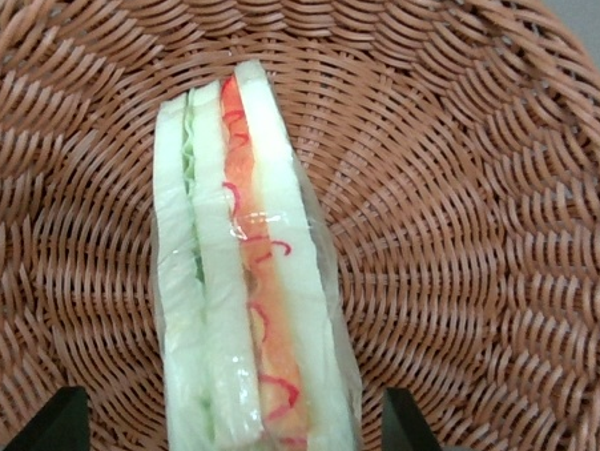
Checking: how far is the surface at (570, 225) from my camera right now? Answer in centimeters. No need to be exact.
21 centimeters

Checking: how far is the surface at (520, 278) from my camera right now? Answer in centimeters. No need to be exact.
23 centimeters

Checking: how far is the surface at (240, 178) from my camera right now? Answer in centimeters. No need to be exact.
16 centimeters

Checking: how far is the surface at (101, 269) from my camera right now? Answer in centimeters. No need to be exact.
23 centimeters

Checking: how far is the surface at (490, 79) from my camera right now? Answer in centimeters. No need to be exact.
20 centimeters

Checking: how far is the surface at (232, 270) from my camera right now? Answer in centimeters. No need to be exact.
14 centimeters

